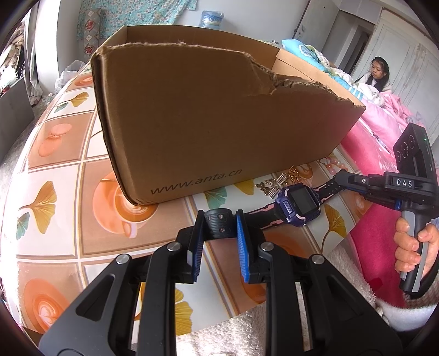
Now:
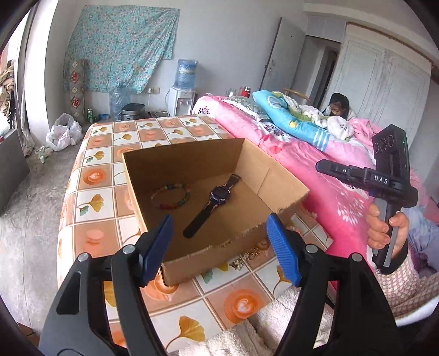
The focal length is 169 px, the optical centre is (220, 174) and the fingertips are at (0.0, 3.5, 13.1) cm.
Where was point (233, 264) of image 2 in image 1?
[263, 186]
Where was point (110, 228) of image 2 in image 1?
[83, 121]
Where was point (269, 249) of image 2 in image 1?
[312, 178]
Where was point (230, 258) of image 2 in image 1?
[259, 175]
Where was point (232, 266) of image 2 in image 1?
[262, 189]
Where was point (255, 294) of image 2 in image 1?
[298, 247]
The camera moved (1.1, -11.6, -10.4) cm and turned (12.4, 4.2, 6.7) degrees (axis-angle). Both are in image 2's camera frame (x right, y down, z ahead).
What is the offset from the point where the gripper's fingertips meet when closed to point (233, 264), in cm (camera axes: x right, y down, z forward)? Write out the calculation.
Same point in image 1: (263, 186)
Lens distortion: too large to triangulate
Depth by eye ≈ 26.8 cm
Right of the camera ≈ 2.3 cm
Down from the camera ≈ 16.0 cm
From the fingertips = (right, down, depth) - fingertips = (2.3, 16.0, 26.8) - (0.0, 3.5, 13.1) = (2.3, 12.5, 13.7) cm
Would closing now pinch that exact spot? no
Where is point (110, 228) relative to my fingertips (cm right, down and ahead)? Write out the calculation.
Same point in image 1: (83, 121)
Lens distortion: too large to triangulate
Depth by eye ≈ 25.6 cm
Right of the camera ≈ -20.6 cm
Down from the camera ≈ 10.3 cm
From the fingertips = (right, down, depth) - fingertips = (-20.6, 10.3, 25.6) - (0.0, 3.5, 13.1) = (-20.6, 6.8, 12.5) cm
Would closing now pinch that exact spot? no
